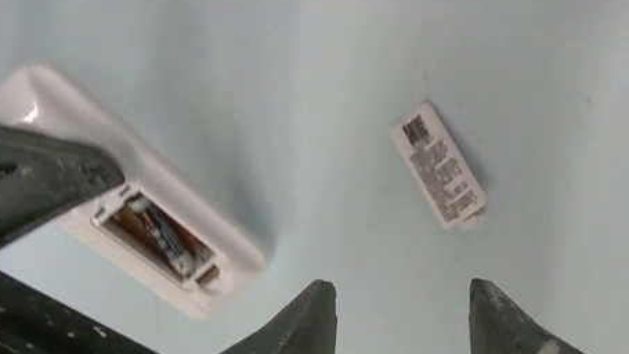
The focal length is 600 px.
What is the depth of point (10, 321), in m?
0.377
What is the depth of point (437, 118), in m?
0.273
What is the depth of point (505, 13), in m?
0.262
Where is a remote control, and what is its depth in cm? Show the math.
Pixel: (145, 162)
Opposite edges: (74, 235), (152, 147)
Size in pixels = √((152 - 74)² + (235 - 147)²) = 118 px
Actual size ≈ 4.8 cm
Distance from the camera = focal length × actual size / size in pixels = 600 × 4.8 / 118 = 24.4 cm
